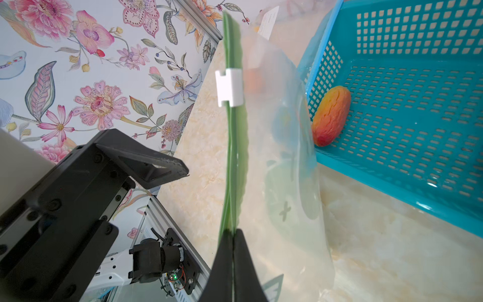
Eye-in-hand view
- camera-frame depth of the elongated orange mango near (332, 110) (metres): 0.308
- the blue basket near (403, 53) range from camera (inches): 11.7
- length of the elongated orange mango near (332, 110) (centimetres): 11.3
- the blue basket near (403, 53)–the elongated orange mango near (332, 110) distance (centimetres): 14.9
